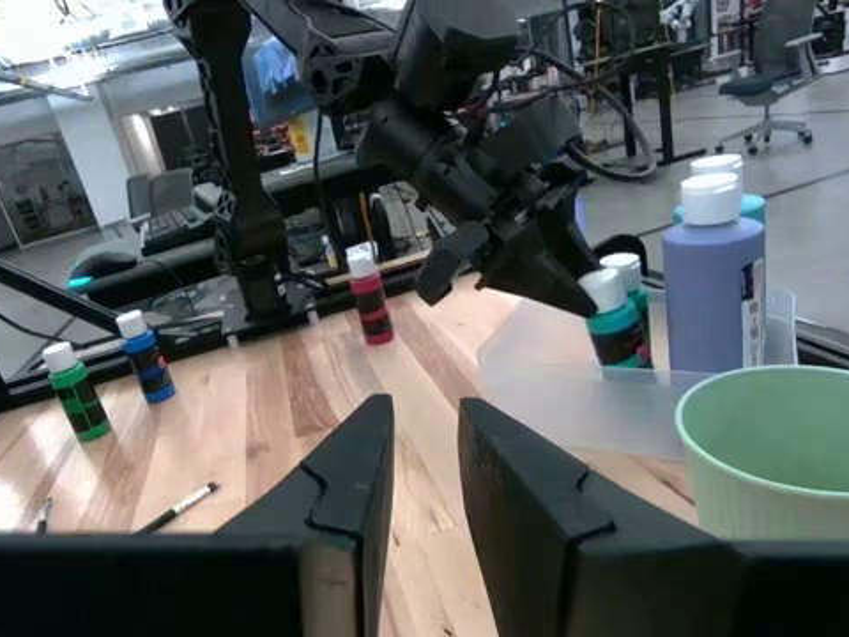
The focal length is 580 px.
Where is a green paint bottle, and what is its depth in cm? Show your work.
Position in the image: (73, 386)
Endpoints: (54, 345), (96, 435)
Size in pixels = sqrt((96 - 54)^2 + (435 - 345)^2) = 99 px
True size ≈ 9.8 cm
Depth = focal length * true size / size in pixels = 580 * 9.8 / 99 = 57.4 cm
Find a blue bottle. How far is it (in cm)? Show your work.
Position in the image: (614, 324)
Endpoints: (588, 329), (637, 315)
Size in pixels = sqrt((637 - 588)^2 + (329 - 315)^2) = 51 px
True size ≈ 3.3 cm
Depth = focal length * true size / size in pixels = 580 * 3.3 / 51 = 37.5 cm
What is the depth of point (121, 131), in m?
4.589
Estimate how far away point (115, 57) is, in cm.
443.9
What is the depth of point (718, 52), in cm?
462.2
